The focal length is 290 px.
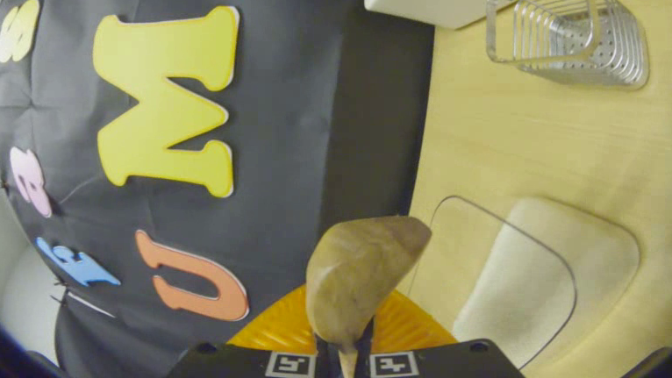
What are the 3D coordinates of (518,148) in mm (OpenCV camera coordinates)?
(220, -52, 294)

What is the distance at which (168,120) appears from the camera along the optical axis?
0.416 meters

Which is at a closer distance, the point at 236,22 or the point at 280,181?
the point at 236,22

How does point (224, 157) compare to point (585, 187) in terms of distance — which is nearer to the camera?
point (585, 187)

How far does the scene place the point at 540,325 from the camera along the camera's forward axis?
214 mm

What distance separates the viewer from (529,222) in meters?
0.263

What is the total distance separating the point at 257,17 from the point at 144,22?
0.203m

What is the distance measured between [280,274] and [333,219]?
186mm

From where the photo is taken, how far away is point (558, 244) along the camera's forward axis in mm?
216

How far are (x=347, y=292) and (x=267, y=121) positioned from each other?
1.346 feet

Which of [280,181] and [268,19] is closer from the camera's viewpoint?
[268,19]

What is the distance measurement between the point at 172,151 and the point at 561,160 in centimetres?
56.5

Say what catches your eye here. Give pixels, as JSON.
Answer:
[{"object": "silver wire chopstick holder", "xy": [567, 37]}]

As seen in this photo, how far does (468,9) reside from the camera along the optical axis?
0.281 metres

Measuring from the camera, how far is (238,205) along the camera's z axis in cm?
50.8

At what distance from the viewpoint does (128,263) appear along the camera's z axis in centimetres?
54.8

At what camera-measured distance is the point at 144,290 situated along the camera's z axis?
0.580 metres

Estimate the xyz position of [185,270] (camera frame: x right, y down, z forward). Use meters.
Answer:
(-0.338, 0.213, 0.564)
